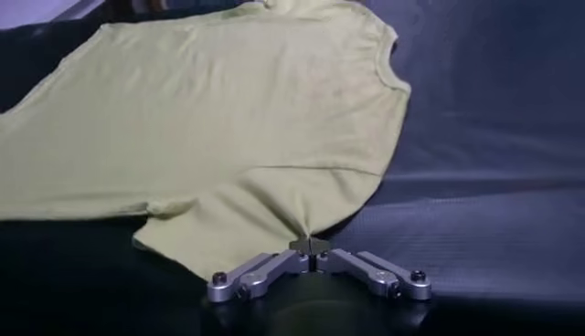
**Please report the distance between the lens and pixel 530,263. Round it.**
Estimated at 23 centimetres.

**Please report the distance between the lens and pixel 466,149. Round it.**
Estimated at 30 centimetres.

**Please report the distance between the lens and pixel 110,102. Round it.**
Estimated at 44 centimetres.

**Please report the distance between the lens and pixel 425,190. Round it.**
Estimated at 28 centimetres.

**Please report the distance between the lens and pixel 42,125. Round it.**
Estimated at 43 centimetres.

